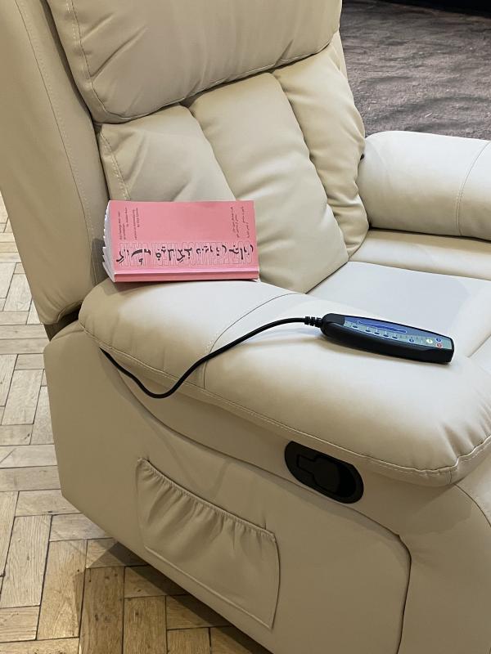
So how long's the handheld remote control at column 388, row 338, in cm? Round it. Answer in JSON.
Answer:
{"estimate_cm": 15}
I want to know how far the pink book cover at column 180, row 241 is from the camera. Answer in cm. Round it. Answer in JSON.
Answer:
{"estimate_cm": 146}
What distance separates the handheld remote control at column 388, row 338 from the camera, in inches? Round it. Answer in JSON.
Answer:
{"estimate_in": 51}
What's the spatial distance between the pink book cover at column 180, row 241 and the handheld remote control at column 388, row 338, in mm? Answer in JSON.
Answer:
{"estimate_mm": 311}
